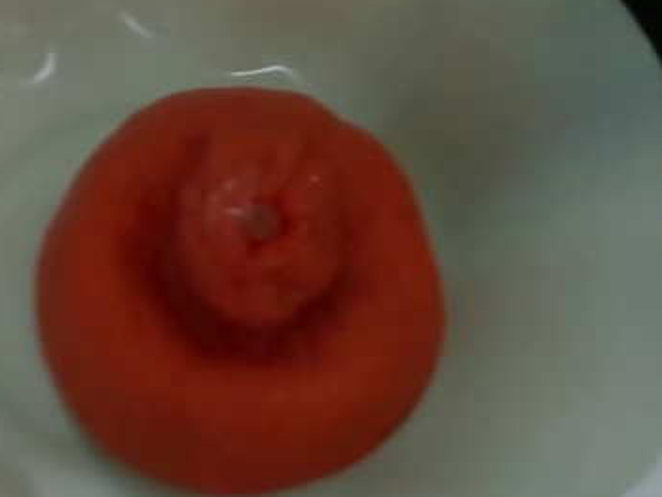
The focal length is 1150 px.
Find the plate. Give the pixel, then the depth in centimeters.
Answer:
(551,251), 25.1 centimeters

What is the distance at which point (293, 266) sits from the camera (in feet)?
0.70

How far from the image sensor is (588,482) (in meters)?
0.22

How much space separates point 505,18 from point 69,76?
106 millimetres

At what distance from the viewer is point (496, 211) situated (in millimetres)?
266

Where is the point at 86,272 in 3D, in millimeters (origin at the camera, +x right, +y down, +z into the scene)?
(-47, 5, 222)

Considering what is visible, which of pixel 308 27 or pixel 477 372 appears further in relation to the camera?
pixel 308 27

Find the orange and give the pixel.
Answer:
[241, 287]

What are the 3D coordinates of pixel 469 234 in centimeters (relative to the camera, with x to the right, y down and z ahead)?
(3.2, -0.3, 27.1)

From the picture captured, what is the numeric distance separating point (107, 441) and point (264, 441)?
3.5 cm

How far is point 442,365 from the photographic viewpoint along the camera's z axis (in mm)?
260

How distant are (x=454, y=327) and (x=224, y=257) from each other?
72 mm

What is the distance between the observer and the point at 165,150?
0.23m

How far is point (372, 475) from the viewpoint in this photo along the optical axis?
0.25 metres

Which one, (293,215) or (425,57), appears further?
(425,57)

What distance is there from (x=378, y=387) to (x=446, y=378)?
0.04 meters

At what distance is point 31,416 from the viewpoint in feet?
0.84

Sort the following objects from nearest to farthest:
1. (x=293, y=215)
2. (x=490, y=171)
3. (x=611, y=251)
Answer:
(x=293, y=215) → (x=611, y=251) → (x=490, y=171)

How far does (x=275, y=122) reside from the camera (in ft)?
0.74
